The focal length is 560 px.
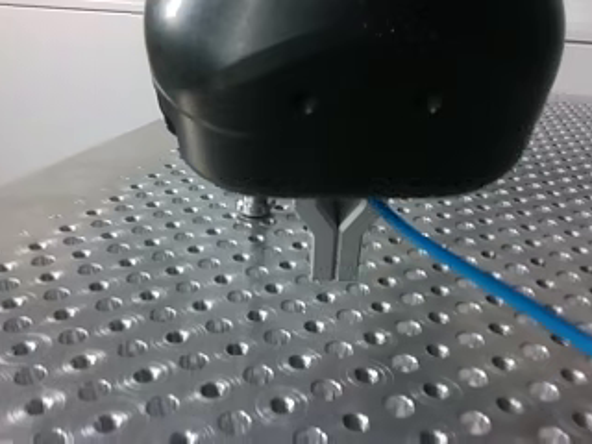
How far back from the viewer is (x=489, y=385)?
16.4cm

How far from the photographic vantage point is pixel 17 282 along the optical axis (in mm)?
204

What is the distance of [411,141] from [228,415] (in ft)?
0.315

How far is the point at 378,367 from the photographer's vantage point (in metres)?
0.169

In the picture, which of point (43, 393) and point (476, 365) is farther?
point (476, 365)

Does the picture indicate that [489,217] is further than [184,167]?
No

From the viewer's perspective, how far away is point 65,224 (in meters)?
0.251

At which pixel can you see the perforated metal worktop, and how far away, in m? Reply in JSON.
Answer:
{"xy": [124, 369], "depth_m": 0.161}

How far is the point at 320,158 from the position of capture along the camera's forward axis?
0.278ft

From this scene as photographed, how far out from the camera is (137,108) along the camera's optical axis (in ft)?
4.267

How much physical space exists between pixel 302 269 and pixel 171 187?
0.363 feet

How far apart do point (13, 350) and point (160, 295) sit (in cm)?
5.1

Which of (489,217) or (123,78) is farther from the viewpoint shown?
(123,78)

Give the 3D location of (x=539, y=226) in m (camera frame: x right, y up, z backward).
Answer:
(0.120, -0.002, -0.280)

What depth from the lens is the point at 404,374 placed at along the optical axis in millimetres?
166

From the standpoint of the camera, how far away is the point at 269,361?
0.551 ft

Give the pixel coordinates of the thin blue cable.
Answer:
(522, 309)

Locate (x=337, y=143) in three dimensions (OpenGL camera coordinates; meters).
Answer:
(0.006, 0.012, -0.083)

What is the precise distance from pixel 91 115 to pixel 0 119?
266mm
